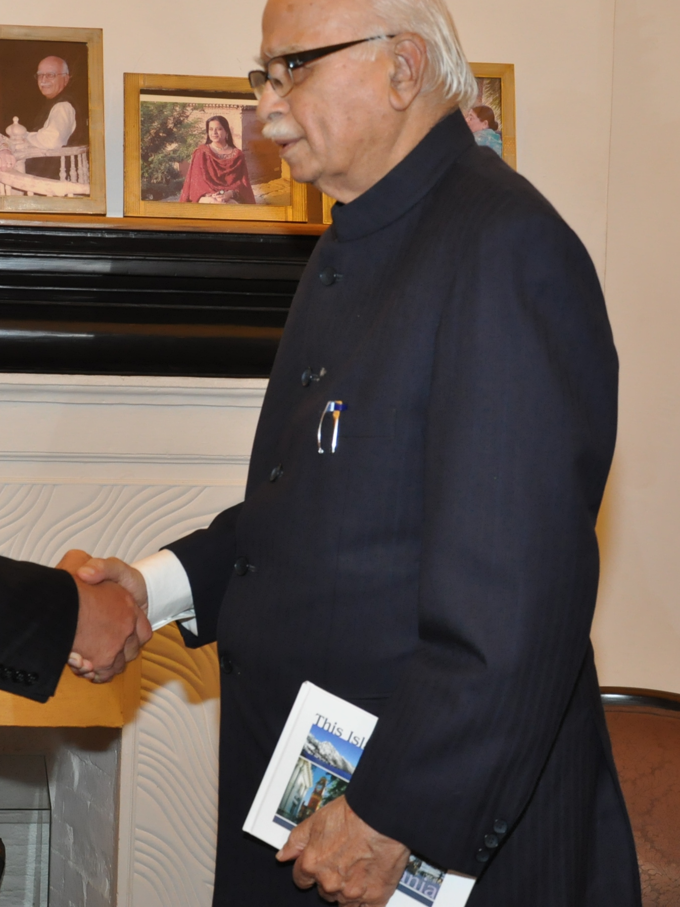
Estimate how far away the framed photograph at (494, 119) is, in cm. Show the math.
Edge pixels: (508, 63), (511, 167)
True size ≈ 25.6 cm
Apparent size = √((511 - 508)² + (167 - 63)²) = 104 px
Focal length ≈ 1200 px
Depth = focal length × true size / apparent size = 1200 × 25.6 / 104 = 295.4 cm
